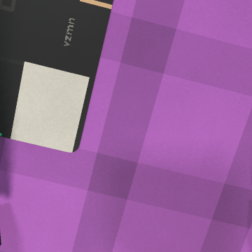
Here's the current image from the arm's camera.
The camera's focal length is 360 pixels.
The Euclidean distance from the point at 92,103 to the card at 13,66 measures 1.1 inches.
From the lens, the point at 92,103 is about 4.6 inches away.
distance from the point at 212,117 to the point at 59,196 is roughly 2.3 inches
From the viewpoint of this photo, the point at 59,196 is 4.9 inches away.
The photo places the card at 13,66 at a depth of 4.4 inches.
